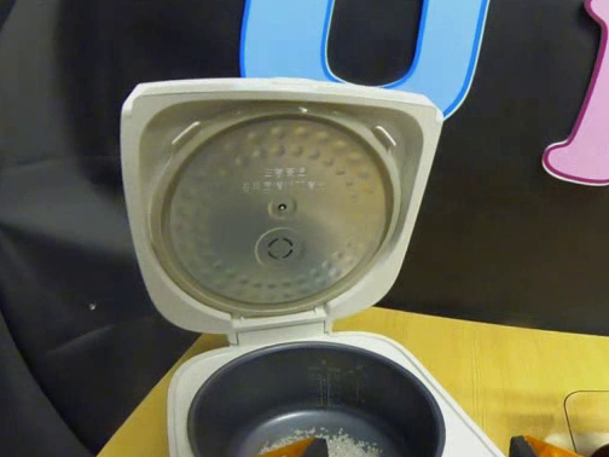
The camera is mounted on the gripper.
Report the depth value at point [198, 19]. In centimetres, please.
about 45.4 centimeters
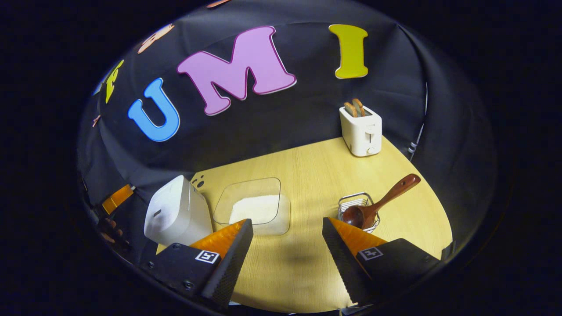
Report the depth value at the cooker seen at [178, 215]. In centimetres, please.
about 26.0 centimeters
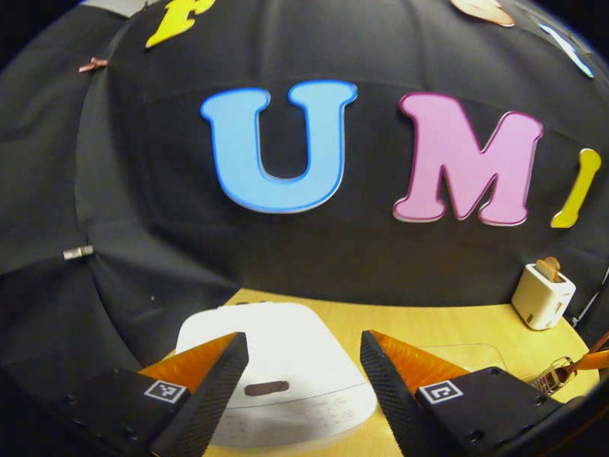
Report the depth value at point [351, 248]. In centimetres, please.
about 57.5 centimeters
